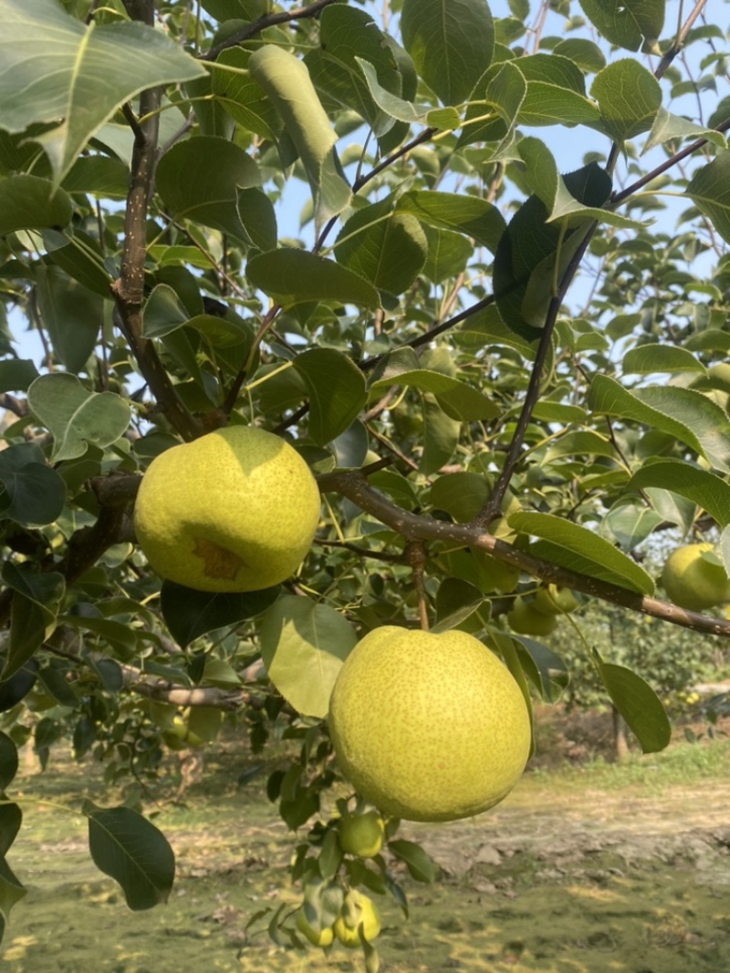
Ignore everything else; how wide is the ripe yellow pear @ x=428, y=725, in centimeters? 8.8 cm.
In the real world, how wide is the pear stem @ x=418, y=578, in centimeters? 0.5 cm.
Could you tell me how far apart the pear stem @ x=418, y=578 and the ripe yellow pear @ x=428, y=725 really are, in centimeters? 9.1 cm.
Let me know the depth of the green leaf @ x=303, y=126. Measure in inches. 17.3 in.
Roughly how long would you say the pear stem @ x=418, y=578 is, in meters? 0.047 m.
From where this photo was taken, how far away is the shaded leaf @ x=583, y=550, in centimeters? 52.0 cm.
